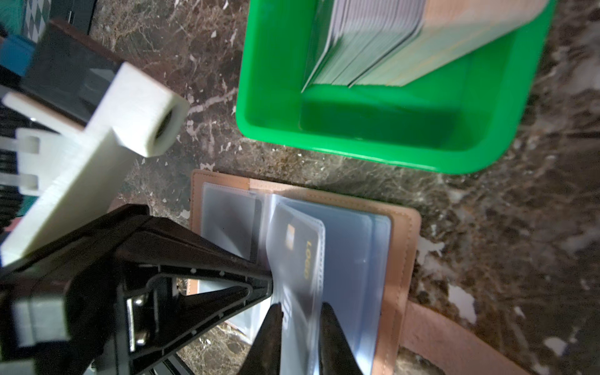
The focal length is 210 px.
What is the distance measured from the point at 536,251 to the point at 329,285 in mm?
83

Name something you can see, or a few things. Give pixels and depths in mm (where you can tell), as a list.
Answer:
- tan card holder (402, 259): 95 mm
- green tray (389, 155)

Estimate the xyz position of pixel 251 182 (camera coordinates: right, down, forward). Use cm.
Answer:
(-3.1, -0.8, 14.2)

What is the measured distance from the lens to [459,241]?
0.090 meters

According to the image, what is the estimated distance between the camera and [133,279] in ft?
0.309

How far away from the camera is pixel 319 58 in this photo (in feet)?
0.247

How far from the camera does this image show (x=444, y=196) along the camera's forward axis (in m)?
0.092

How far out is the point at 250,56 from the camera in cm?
9.0

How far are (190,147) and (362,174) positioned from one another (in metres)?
0.149

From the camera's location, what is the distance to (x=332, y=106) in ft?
0.374

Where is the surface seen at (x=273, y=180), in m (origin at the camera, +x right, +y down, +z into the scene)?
(-0.016, -0.009, 0.139)

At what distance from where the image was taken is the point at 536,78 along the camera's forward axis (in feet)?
0.249

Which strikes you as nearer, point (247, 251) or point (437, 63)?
point (437, 63)

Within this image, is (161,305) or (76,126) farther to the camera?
(161,305)

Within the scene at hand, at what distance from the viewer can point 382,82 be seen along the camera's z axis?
0.310 feet

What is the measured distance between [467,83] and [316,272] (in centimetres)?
9.3

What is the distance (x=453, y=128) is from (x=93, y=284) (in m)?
0.156

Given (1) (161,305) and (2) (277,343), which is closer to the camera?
(2) (277,343)
